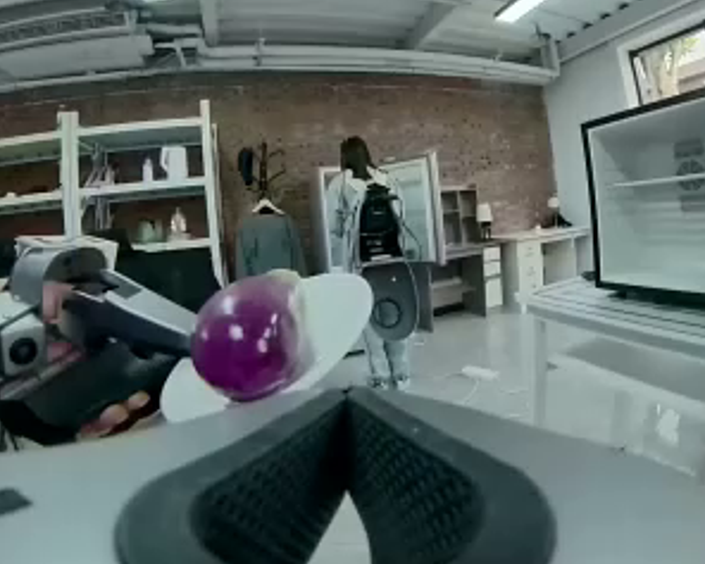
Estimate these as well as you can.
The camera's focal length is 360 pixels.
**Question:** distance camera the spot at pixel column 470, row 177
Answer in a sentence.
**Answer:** From where the picture was taken, the spot at pixel column 470, row 177 is about 3.828m away.

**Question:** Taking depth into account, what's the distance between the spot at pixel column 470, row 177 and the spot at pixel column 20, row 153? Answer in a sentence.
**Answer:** Going straight from the spot at pixel column 470, row 177 to the spot at pixel column 20, row 153 covers 4.434m.

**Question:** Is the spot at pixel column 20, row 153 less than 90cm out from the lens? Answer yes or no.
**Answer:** No

